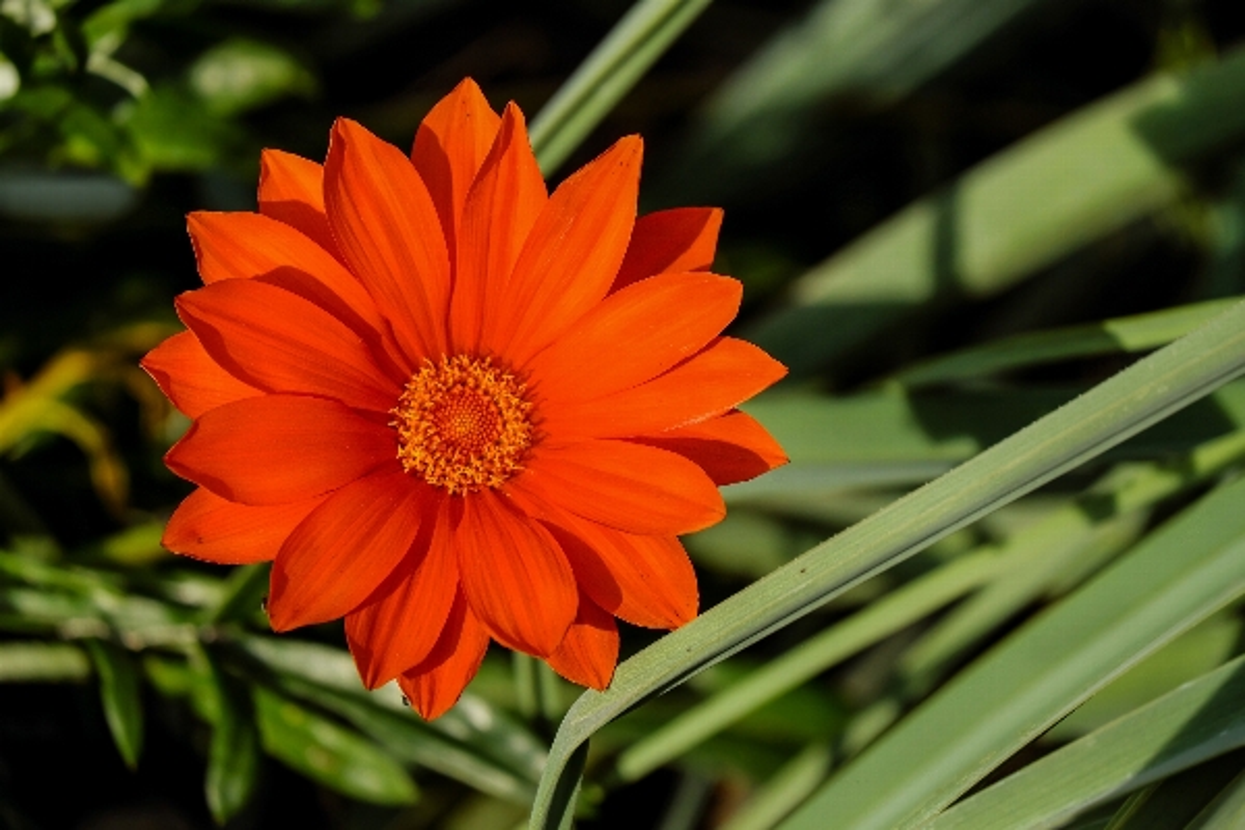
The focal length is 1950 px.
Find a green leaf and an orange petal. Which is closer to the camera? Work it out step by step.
Green leaf: at (806, 665), depth ≈ 28.1 cm
Orange petal: at (494, 229), depth ≈ 24.9 cm
Comparison: 24.9 < 28.1
Answer: orange petal
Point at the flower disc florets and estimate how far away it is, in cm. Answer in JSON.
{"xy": [463, 424], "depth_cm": 26.4}
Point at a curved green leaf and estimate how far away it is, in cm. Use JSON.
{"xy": [1065, 343], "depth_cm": 27.4}
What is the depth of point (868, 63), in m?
0.37
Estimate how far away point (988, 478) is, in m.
0.22
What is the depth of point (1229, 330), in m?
0.23
